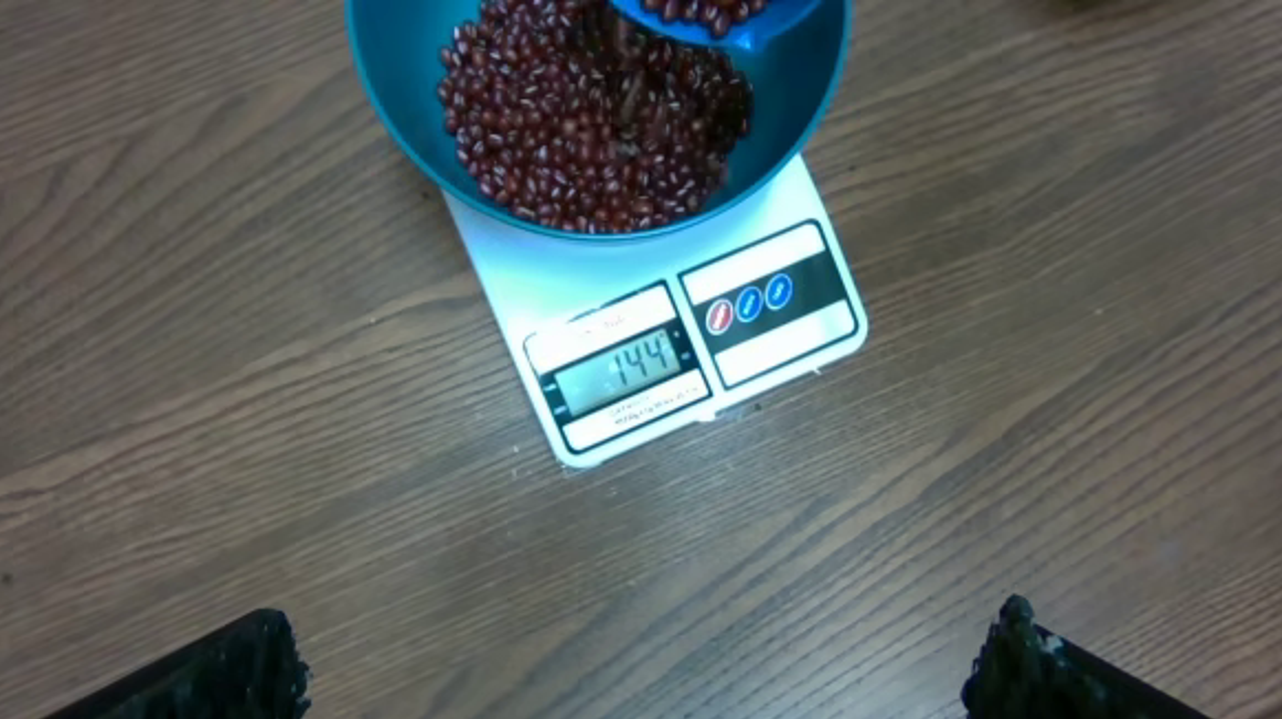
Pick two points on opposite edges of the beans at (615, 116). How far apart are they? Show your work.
Actual span: about 12.3 cm
Opposite edges: (444, 116), (749, 116)
Span in the image = 749 - 444 = 305 px
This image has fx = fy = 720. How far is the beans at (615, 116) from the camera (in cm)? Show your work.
Distance = focal length * actual span / span in the image = 720 * 12.3 / 305 = 29.0 cm
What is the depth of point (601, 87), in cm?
28.1
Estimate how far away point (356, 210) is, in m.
0.330
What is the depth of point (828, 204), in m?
0.343
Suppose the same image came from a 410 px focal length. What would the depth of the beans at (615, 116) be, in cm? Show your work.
Distance = focal length * actual span / span in the image = 410 * 12.3 / 305 = 16.5 cm
